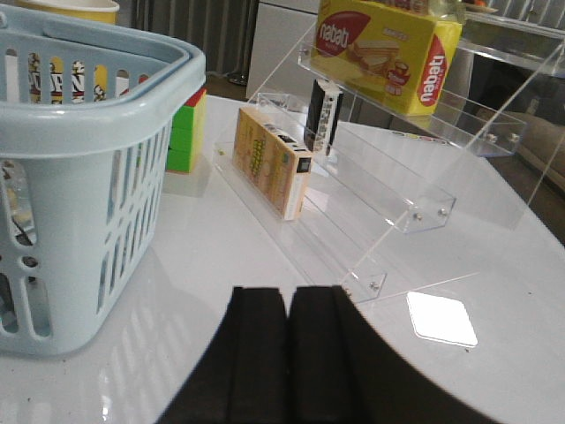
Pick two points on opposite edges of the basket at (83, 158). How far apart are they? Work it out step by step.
True size ≈ 24.1 cm
Edge pixels: (102, 24), (102, 324)
Size in pixels = 324 - 24 = 300 px
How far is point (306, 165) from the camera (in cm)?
46.7
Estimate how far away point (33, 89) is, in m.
0.39
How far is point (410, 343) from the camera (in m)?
0.37
